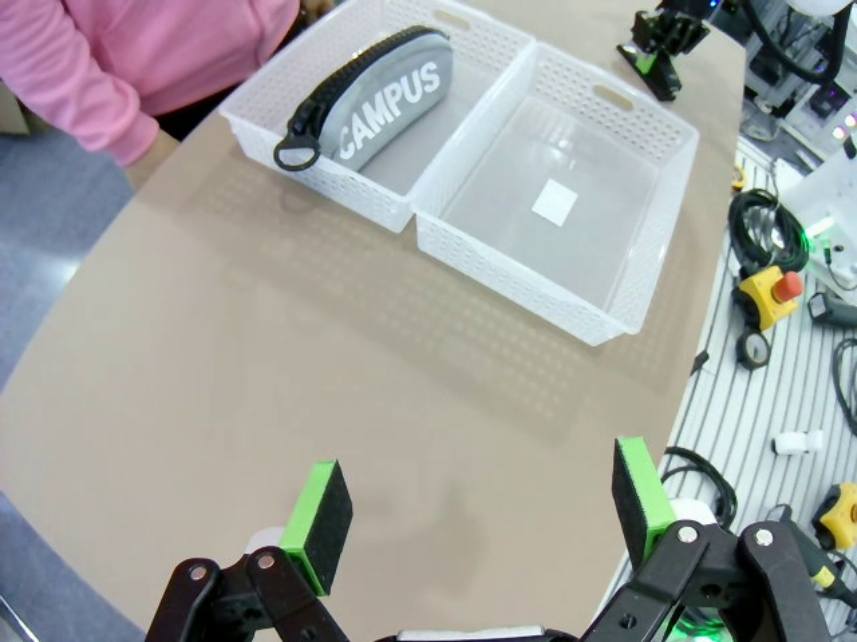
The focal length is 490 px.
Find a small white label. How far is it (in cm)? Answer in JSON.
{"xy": [555, 203], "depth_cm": 48.8}
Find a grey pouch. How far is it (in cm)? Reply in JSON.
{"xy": [372, 96], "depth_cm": 43.9}
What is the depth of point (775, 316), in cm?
57.5
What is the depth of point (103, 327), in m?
0.395
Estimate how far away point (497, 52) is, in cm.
51.6
